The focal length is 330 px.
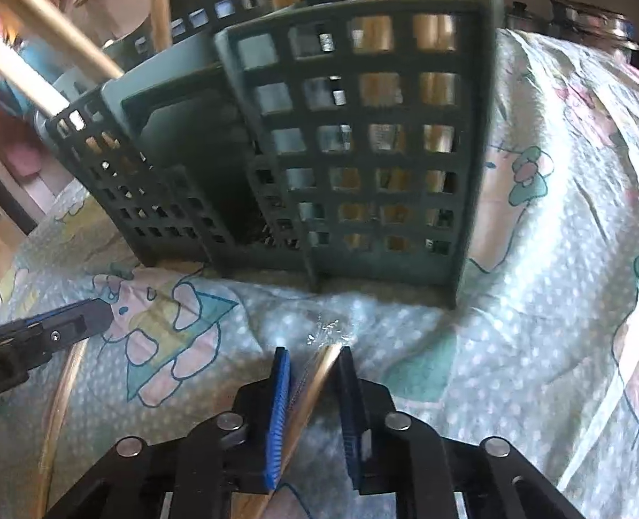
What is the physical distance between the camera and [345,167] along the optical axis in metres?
0.09

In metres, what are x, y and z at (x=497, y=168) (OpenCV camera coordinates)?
(0.100, -0.053, 0.162)

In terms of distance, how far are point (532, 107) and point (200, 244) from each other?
0.25 m

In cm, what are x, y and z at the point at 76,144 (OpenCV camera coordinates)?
(-10.6, -5.3, 10.9)

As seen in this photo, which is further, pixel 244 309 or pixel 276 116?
pixel 244 309

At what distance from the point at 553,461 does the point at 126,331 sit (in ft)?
0.65

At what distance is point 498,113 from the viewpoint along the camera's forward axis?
0.648ft

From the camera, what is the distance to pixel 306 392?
107 millimetres

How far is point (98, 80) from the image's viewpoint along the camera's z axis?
11.7cm

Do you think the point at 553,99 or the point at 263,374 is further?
the point at 553,99

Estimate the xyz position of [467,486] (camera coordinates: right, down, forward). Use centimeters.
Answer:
(3.6, 5.3, 5.8)

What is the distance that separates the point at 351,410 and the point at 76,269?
0.22 metres

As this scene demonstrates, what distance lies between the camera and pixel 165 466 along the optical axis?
59 millimetres

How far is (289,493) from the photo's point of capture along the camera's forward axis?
8.9cm

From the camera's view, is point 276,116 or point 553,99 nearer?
point 276,116

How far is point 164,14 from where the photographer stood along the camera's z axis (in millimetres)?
111

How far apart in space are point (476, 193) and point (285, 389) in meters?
0.08

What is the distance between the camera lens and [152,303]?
0.511 feet

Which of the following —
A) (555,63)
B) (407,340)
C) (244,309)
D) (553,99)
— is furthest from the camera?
(555,63)

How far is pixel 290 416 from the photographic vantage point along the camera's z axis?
0.338 ft

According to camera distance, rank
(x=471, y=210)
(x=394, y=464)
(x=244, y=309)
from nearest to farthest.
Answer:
(x=394, y=464), (x=471, y=210), (x=244, y=309)

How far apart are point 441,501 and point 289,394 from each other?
7.2 cm

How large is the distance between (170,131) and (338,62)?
68 mm
